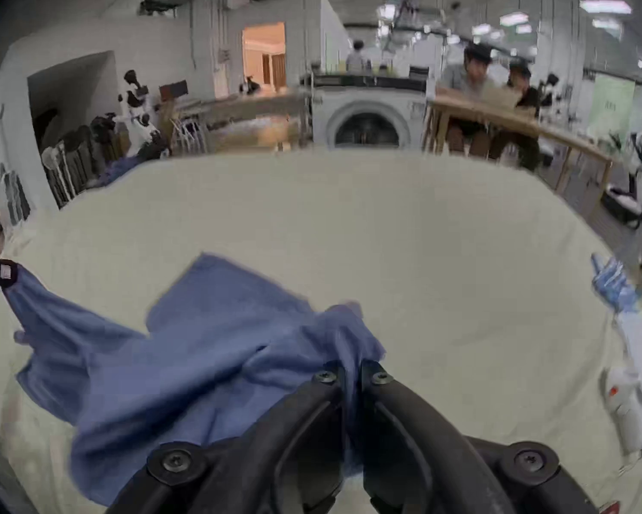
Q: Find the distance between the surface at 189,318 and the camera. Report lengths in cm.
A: about 25.7 centimetres
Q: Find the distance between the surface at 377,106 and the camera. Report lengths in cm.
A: about 103.3 centimetres
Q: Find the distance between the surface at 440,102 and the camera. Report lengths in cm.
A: about 95.3 centimetres
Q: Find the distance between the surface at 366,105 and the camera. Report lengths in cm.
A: about 103.9 centimetres
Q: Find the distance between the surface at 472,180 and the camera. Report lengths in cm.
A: about 55.7 centimetres
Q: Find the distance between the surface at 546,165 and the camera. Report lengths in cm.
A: about 245.2 centimetres
